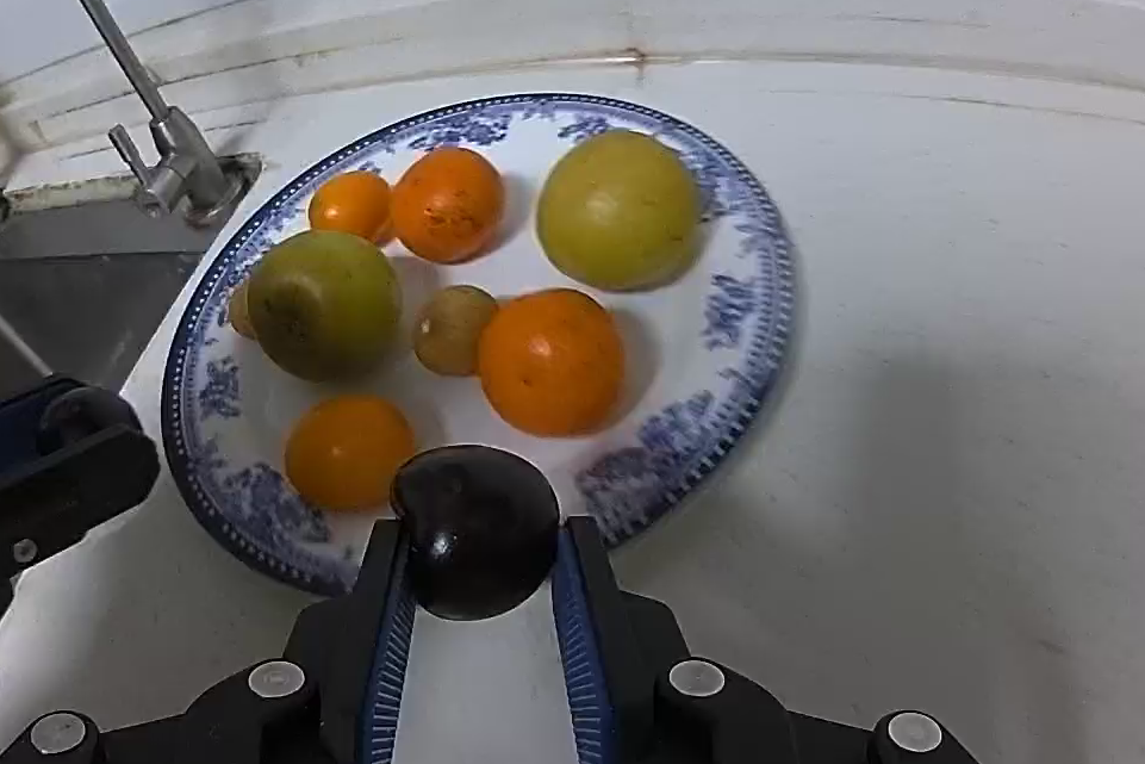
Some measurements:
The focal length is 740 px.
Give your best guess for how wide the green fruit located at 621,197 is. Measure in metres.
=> Approximately 0.047m.
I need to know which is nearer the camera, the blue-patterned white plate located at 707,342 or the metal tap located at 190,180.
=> The blue-patterned white plate.
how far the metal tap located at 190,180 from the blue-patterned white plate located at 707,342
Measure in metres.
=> Approximately 0.273m.
